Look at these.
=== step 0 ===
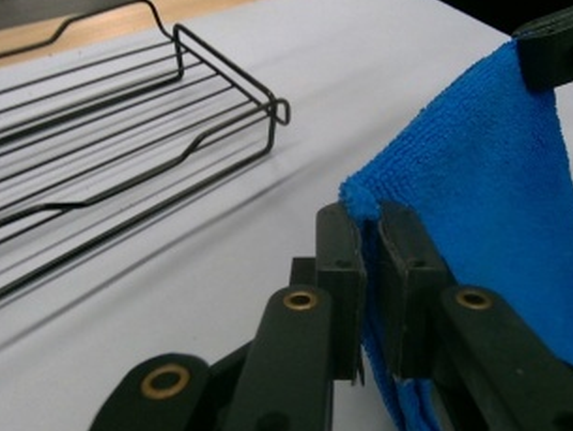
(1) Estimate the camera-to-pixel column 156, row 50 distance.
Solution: about 13.7in
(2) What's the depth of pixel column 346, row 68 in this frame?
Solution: about 14.0in
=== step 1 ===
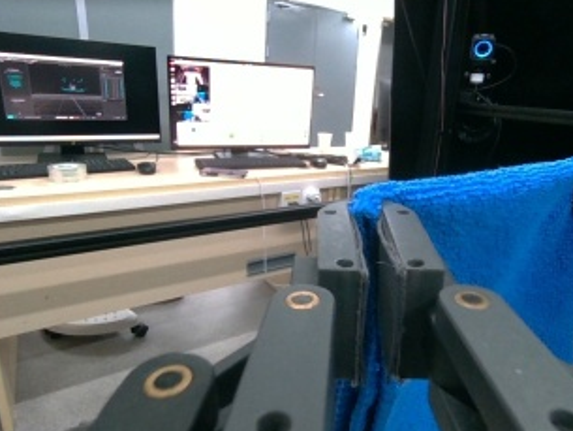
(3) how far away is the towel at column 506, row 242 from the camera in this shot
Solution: about 6.0in
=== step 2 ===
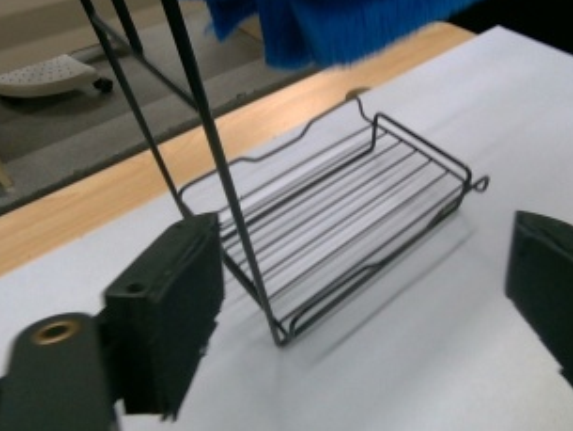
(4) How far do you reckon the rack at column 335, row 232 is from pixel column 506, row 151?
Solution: about 7.9in
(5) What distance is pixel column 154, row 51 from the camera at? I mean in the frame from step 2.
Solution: about 72.8in
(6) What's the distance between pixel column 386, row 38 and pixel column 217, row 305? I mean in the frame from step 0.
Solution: about 12.7in
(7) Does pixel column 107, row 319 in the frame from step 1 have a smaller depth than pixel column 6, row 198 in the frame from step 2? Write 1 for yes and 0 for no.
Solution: 0
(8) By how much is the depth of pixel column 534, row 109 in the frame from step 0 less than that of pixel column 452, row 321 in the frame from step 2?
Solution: 4.6in
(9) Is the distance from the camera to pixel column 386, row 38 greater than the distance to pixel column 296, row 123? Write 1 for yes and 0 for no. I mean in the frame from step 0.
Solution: 1
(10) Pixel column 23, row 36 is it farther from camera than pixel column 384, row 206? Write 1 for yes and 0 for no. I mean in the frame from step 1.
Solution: 1
